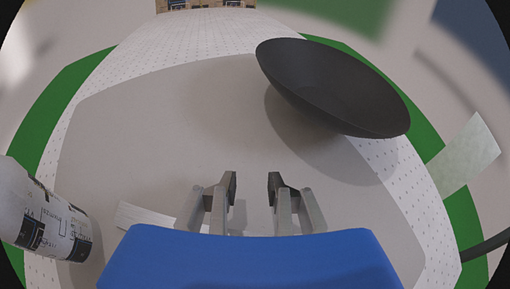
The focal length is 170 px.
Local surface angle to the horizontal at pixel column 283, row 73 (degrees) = 42
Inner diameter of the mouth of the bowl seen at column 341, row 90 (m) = 0.235
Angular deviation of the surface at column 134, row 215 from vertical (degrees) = 90
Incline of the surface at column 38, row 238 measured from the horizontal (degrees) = 90
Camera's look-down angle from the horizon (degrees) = 52
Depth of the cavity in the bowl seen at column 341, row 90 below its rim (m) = 0.067
